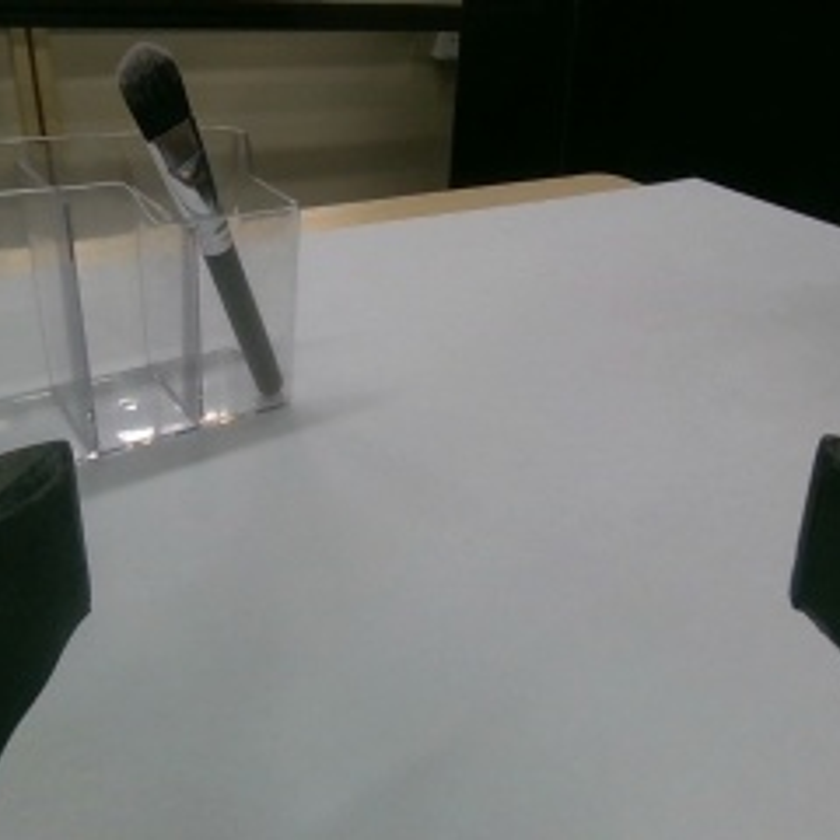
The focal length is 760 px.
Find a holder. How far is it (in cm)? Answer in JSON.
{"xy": [89, 355], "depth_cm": 25.5}
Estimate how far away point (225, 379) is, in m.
0.294
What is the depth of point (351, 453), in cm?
29.6
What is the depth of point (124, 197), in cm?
23.6
